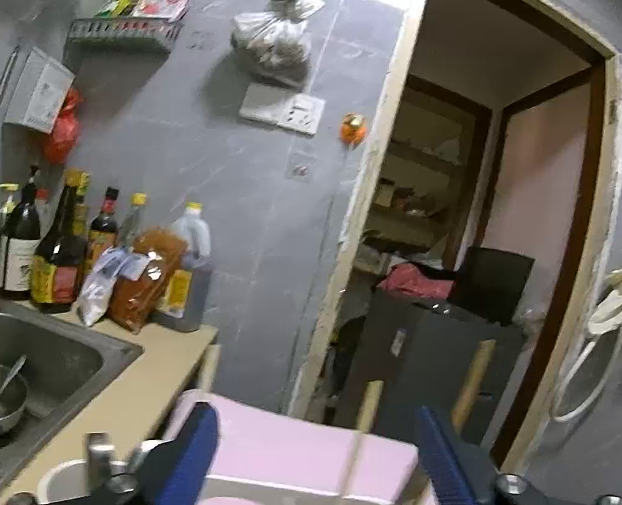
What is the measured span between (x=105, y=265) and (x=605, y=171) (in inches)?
52.88

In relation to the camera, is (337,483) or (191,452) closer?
(191,452)

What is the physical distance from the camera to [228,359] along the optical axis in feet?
2.68

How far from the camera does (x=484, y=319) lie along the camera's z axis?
141.6cm

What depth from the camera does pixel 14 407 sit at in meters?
0.44

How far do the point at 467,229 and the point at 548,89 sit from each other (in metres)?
0.95

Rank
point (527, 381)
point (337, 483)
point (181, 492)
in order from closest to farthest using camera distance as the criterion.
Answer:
1. point (181, 492)
2. point (337, 483)
3. point (527, 381)

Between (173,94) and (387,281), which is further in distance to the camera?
(387,281)

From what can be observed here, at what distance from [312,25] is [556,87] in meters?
1.38

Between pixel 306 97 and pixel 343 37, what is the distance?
0.19 metres

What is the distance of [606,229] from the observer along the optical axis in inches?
33.93

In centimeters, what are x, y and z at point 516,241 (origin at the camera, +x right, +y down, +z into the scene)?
(95.8, -8.3, 158.0)

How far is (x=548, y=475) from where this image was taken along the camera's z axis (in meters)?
0.85

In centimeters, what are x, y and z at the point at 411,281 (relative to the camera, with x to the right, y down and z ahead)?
(52.2, 14.3, 190.1)

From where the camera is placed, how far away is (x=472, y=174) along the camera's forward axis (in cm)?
207.1

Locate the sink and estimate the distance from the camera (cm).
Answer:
(80, 356), 52.2 cm

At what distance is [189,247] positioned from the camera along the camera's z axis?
0.72 metres

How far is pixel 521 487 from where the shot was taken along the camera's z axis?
63mm
